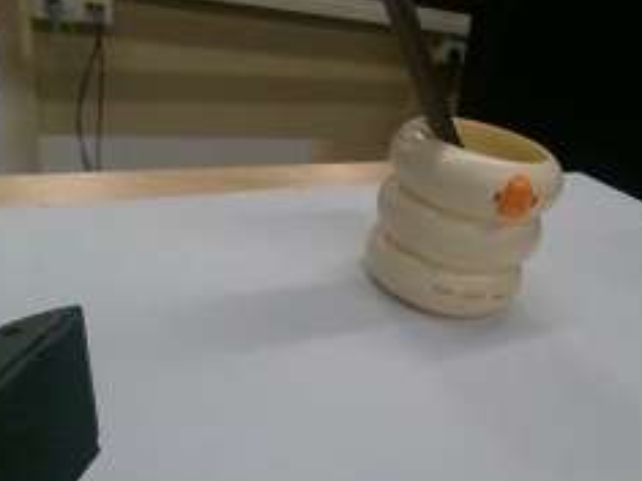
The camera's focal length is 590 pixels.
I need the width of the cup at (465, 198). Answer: 9.8 centimetres
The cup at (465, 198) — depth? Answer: 31.8 centimetres
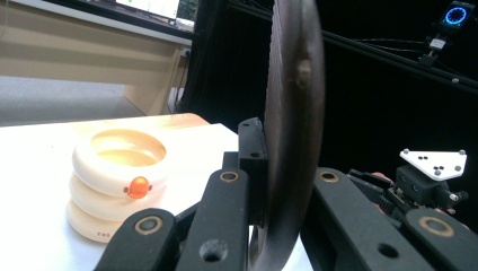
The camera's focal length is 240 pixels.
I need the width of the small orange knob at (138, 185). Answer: 1.8 centimetres
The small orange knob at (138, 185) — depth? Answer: 22.8 centimetres
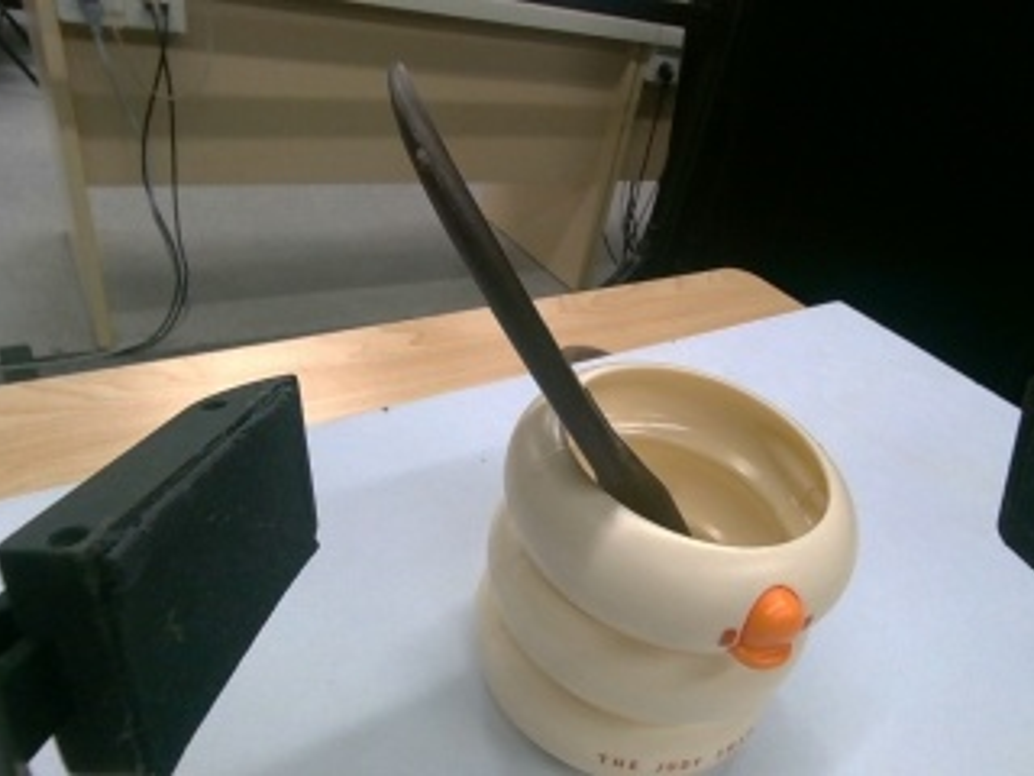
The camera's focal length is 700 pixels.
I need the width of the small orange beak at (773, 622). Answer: 2.0 centimetres
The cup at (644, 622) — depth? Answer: 16.9 centimetres
